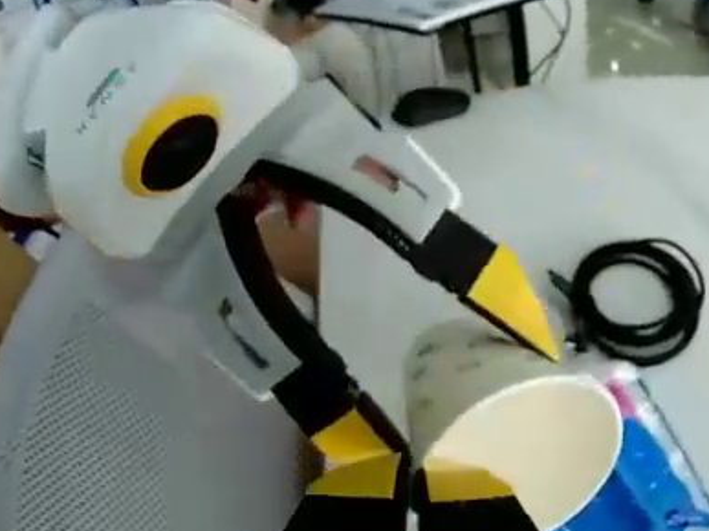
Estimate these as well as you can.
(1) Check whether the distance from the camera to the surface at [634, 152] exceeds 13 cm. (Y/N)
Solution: Y
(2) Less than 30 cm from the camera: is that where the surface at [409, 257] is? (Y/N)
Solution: Y
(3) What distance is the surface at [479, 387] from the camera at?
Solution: 10.1 cm
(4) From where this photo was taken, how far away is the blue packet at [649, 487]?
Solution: 14.0 cm
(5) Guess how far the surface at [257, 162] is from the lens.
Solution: 12.4 cm
